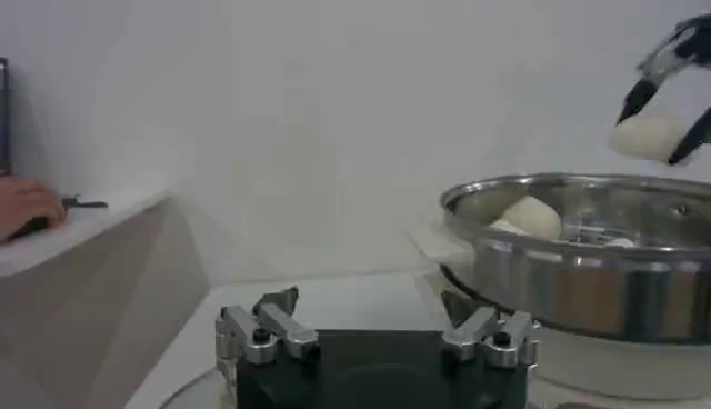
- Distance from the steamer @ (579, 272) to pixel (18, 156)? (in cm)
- 91.0 centimetres or so.
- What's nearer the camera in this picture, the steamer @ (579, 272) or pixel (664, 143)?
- the steamer @ (579, 272)
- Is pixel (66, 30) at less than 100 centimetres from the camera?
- yes
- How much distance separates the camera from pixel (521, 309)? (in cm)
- 29.4 centimetres or so.
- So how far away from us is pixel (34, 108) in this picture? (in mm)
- It's about 668 millimetres away.
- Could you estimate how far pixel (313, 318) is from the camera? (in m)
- Pixel (313, 318) sits about 0.609 metres away.
